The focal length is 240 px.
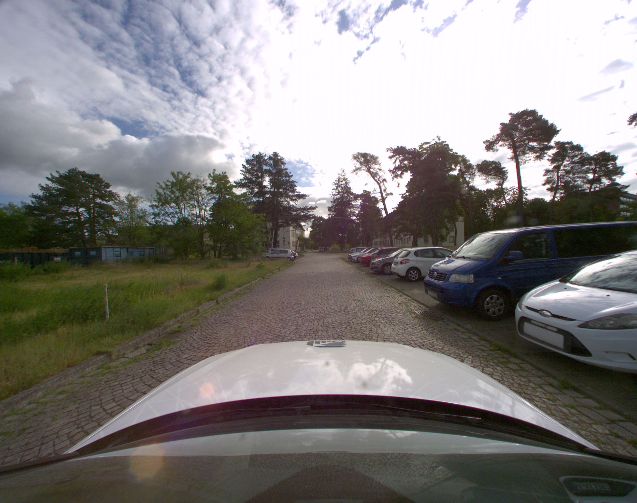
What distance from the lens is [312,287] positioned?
8943 millimetres

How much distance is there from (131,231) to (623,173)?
9095cm

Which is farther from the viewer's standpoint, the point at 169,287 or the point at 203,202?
the point at 203,202

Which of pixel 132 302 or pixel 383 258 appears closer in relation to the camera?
pixel 132 302

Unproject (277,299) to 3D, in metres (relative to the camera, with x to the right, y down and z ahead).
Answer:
(-1.39, 1.47, 7.21)

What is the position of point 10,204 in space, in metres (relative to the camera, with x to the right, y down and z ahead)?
(-66.44, -9.67, 50.75)

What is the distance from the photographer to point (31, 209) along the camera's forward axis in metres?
42.3

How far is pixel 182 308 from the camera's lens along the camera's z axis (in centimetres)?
597

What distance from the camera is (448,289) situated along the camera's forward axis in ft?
17.1

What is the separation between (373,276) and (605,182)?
5687 centimetres

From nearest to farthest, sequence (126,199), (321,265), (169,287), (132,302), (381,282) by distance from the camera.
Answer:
(132,302)
(169,287)
(381,282)
(321,265)
(126,199)

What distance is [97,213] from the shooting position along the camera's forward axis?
48568mm

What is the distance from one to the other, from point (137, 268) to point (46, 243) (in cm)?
4549

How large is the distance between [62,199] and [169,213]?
128ft

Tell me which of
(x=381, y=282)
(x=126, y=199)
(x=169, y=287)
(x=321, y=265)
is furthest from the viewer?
(x=126, y=199)

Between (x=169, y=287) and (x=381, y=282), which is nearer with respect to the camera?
(x=169, y=287)

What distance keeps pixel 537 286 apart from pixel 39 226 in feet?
219

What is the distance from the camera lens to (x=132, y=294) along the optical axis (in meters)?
5.93

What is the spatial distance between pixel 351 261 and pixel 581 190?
51860mm

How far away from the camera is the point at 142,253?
2413cm

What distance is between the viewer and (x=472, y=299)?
4.98 meters

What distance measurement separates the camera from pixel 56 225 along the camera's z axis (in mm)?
45853

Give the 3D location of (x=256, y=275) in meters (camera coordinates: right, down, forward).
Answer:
(-3.54, 1.34, 12.69)
